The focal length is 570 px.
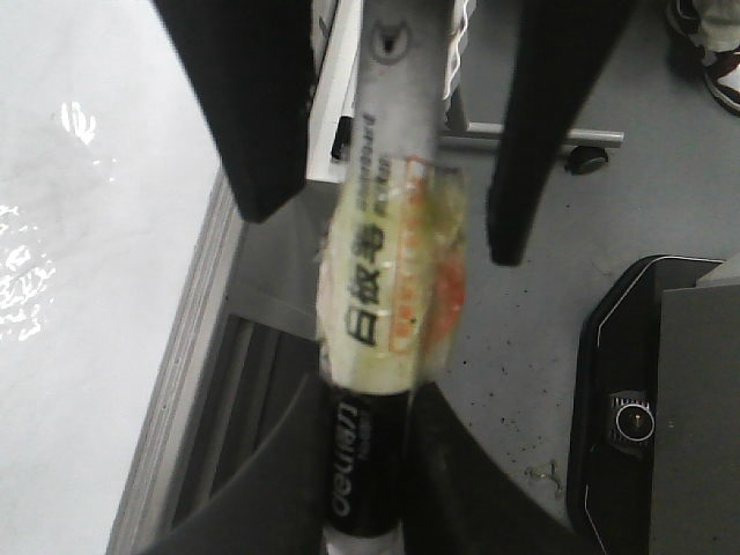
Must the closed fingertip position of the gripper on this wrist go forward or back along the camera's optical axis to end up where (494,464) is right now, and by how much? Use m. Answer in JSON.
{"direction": "back", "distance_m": 0.035}

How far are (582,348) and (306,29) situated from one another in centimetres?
95.5

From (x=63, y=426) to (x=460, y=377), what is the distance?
2.842ft

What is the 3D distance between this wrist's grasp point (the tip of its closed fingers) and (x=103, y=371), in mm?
161

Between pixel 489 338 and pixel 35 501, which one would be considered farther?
pixel 489 338

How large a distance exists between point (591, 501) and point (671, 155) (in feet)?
2.045

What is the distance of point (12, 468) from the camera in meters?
0.214

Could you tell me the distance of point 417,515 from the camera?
3.52 inches

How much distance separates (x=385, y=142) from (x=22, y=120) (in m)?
0.191

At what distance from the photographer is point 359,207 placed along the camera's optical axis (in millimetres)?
96

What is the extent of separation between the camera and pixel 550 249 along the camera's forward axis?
104.9cm

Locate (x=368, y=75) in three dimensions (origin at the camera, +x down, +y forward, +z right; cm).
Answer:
(-2.9, 9.2, 0.0)

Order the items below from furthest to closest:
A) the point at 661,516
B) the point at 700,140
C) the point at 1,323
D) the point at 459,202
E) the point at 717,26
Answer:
the point at 700,140
the point at 717,26
the point at 661,516
the point at 1,323
the point at 459,202

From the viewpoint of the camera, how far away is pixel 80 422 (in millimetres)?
229

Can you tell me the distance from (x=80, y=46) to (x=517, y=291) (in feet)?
2.982

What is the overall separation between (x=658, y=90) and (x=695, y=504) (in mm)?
756

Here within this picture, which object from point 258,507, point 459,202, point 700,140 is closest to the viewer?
point 258,507

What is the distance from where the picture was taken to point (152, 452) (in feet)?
0.792

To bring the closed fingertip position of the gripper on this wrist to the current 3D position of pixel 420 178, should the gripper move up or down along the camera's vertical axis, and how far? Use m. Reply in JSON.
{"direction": "up", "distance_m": 0.046}

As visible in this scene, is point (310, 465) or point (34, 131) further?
point (34, 131)

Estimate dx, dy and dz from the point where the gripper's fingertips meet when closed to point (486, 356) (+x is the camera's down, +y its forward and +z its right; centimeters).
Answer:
(15.1, 91.0, 20.8)

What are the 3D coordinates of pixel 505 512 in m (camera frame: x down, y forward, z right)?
(0.031, 0.070, 0.016)

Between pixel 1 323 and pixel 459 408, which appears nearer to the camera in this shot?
pixel 1 323

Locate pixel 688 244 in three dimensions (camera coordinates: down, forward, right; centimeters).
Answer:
(-1.7, 100.8, 55.6)

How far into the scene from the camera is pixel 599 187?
41.66 inches

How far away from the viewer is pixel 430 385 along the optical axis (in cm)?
10.7

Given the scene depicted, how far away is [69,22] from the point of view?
0.233 meters
